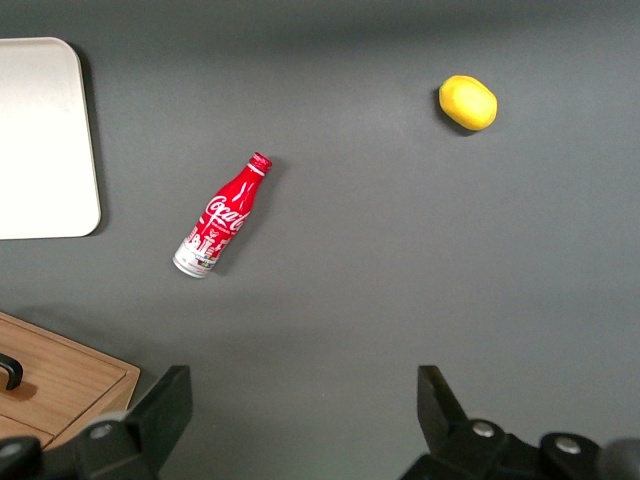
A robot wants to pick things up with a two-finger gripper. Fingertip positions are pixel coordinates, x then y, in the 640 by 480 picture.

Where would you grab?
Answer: [[446, 126], [483, 82]]

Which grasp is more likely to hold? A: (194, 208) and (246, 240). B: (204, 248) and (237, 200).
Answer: A

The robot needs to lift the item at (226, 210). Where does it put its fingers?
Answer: [[206, 199], [248, 229]]

